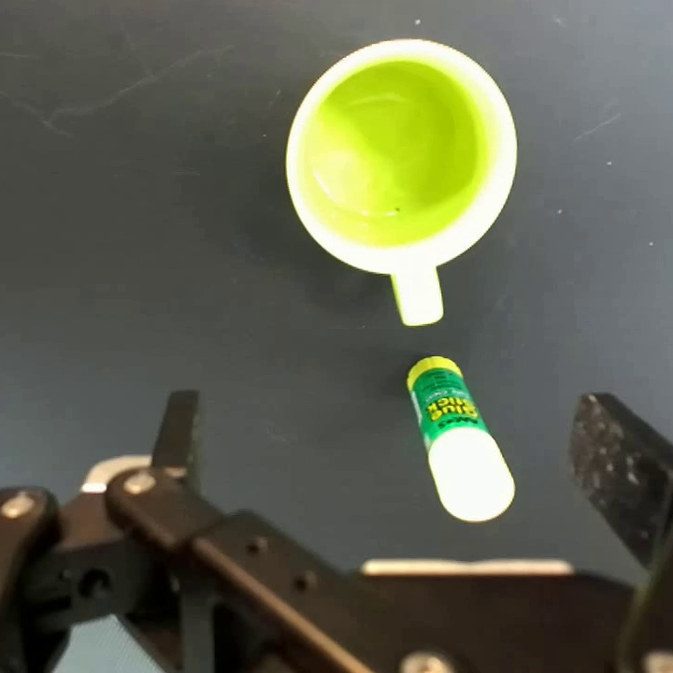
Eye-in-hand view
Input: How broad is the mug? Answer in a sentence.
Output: The width across the mug works out to 86mm.
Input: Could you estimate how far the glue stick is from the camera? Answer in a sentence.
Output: The glue stick has a depth from the camera of 316mm.
